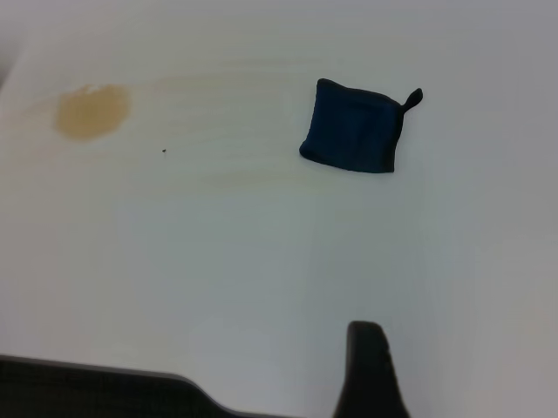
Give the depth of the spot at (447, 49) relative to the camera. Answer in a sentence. The camera depth at the spot at (447, 49) is 27 inches.
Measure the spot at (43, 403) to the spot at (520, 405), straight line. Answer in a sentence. distance from the spot at (43, 403) to the spot at (520, 405) is roughly 16 inches
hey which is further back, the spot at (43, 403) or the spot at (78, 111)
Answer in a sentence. Of the spot at (43, 403) and the spot at (78, 111), the one with the larger depth is the spot at (78, 111).
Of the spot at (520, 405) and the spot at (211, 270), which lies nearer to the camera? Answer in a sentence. Comparing the spot at (520, 405) and the spot at (211, 270), the smaller distance from the camera belongs to the spot at (520, 405).
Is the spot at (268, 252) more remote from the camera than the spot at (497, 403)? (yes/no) Yes
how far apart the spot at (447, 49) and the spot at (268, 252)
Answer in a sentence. The spot at (447, 49) and the spot at (268, 252) sit about 15 inches from each other.
